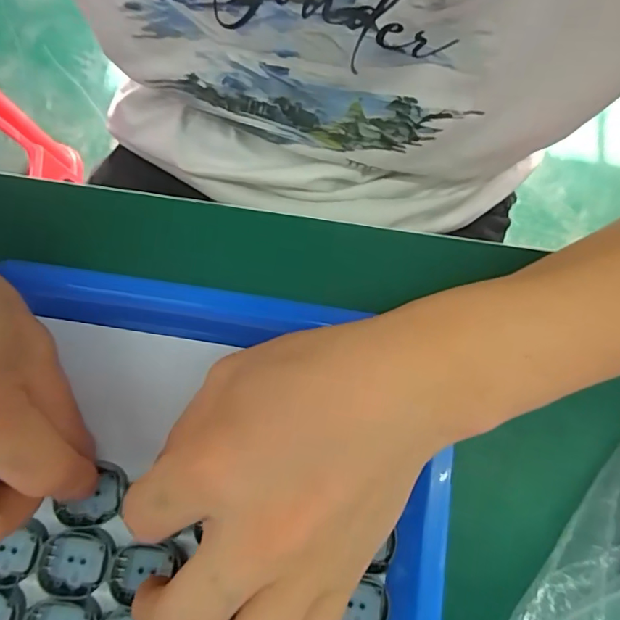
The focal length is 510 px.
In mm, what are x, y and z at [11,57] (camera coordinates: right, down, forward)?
(-622, -525, 1031)

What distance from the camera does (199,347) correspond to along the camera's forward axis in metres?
0.24

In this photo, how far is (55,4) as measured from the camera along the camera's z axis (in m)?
1.09

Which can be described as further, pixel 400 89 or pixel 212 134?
pixel 212 134

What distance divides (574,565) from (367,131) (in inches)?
9.64

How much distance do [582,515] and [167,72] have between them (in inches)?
12.82

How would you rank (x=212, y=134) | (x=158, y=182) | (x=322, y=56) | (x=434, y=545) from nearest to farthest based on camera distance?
(x=434, y=545)
(x=322, y=56)
(x=212, y=134)
(x=158, y=182)

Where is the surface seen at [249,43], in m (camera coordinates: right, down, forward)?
(-0.034, -0.147, 0.277)

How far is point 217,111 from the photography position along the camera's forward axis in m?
0.33

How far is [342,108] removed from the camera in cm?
30.0

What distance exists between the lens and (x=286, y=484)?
14.7 cm

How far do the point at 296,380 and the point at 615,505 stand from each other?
6.55 inches

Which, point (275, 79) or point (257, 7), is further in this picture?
point (275, 79)

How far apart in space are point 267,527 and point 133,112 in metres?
0.33

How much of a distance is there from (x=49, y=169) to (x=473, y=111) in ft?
2.80

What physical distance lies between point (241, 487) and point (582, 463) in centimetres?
17.7

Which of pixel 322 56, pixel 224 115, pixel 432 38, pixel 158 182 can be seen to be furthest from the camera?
pixel 158 182

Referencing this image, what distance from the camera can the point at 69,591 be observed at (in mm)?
207

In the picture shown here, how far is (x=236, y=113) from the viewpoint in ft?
1.06

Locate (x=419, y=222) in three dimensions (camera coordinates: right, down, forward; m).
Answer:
(0.077, -0.062, 0.361)

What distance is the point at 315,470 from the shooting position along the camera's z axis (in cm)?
15.1

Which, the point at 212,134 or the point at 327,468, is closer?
the point at 327,468

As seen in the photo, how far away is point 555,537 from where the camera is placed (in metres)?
0.23
